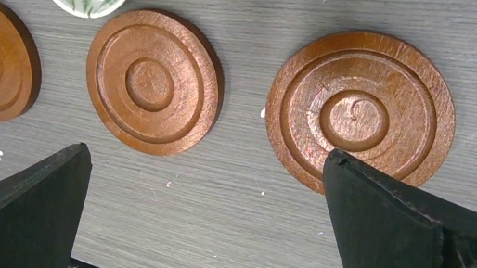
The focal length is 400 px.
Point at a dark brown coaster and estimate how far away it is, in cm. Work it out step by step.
Location: (360, 101)
Edges: (266, 117), (452, 104)
Apparent span = √((452 - 266)² + (117 - 104)²) = 186 px
Real span ≈ 10.7 cm
Depth = focal length × real span / apparent span = 400 × 10.7 / 186 = 23.0 cm
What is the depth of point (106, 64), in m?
0.301
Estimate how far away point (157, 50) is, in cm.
28.2
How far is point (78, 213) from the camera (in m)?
0.137
